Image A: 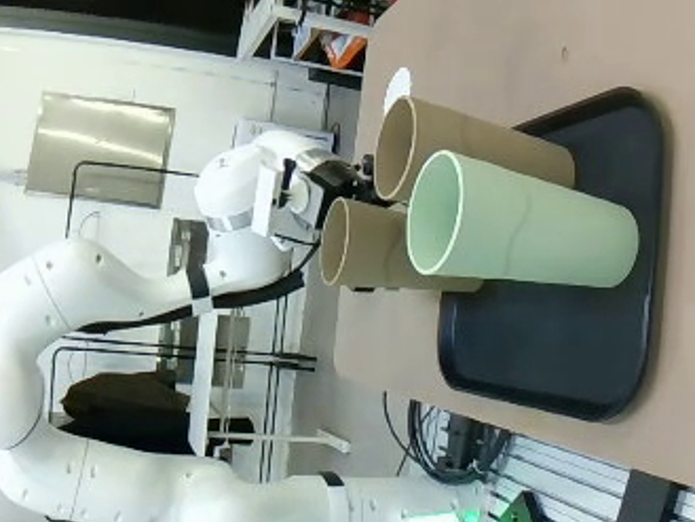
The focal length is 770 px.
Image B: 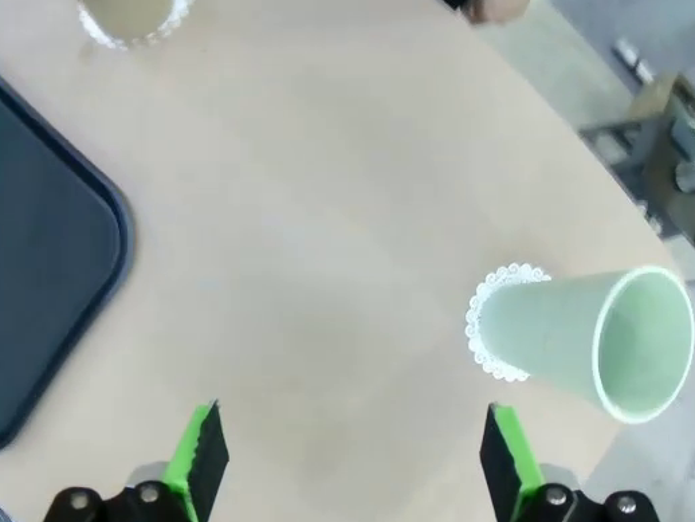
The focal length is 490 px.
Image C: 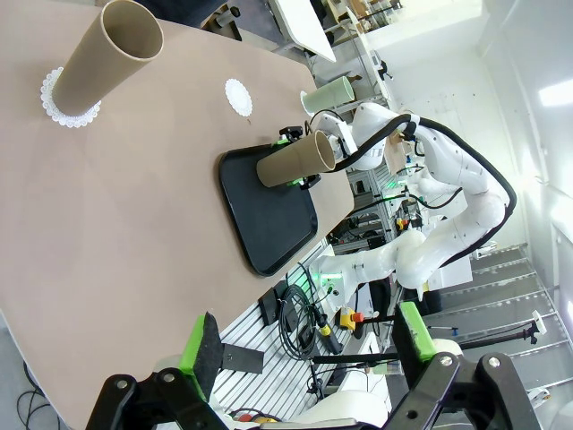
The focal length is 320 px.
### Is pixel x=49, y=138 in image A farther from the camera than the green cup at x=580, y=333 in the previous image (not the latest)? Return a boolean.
True

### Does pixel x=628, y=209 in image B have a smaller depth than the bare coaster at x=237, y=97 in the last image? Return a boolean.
True

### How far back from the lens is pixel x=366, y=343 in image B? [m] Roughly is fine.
0.4

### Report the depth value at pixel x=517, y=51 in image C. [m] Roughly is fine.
2.9

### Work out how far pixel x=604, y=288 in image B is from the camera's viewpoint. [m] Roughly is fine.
0.2

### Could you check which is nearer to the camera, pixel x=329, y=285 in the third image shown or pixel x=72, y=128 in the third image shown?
pixel x=72, y=128 in the third image shown

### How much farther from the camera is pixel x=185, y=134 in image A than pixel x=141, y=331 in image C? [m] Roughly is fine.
4.1

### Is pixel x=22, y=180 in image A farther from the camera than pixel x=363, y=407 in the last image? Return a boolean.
True

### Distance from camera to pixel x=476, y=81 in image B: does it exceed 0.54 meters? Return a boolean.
False

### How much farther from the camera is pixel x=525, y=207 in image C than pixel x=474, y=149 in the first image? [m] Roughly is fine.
3.5

